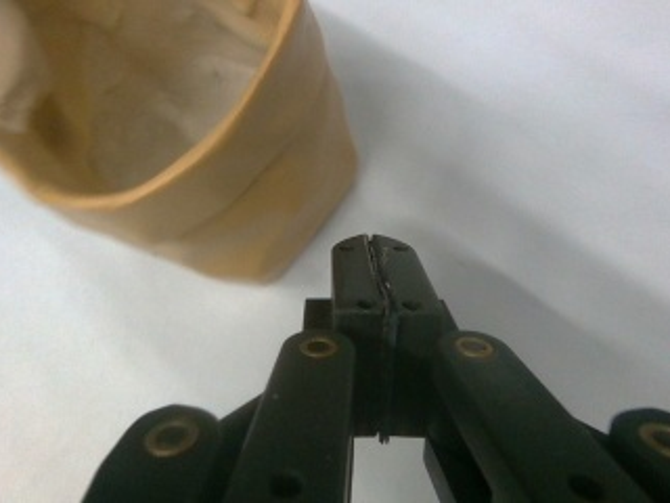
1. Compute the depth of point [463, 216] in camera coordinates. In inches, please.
about 5.4 inches
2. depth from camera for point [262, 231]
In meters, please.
about 0.106 meters
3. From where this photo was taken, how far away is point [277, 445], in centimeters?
about 5.3 centimeters
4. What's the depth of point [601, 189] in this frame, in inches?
about 5.2 inches
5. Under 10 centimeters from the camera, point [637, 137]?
no
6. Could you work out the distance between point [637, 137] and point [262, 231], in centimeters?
about 11.3 centimeters
